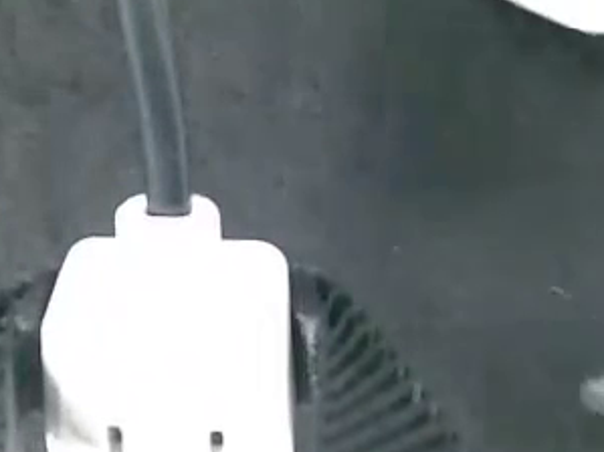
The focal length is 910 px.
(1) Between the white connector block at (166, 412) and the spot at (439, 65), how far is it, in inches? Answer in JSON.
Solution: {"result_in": 3.8}
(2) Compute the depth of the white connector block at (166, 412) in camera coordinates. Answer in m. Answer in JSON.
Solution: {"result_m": 0.116}
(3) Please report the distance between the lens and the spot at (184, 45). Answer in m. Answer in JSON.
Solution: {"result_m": 0.180}
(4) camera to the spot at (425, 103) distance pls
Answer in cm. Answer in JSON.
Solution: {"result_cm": 18.6}
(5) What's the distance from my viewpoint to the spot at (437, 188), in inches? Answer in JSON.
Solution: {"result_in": 7.6}
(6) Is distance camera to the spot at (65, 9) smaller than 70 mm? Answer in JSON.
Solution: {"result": false}
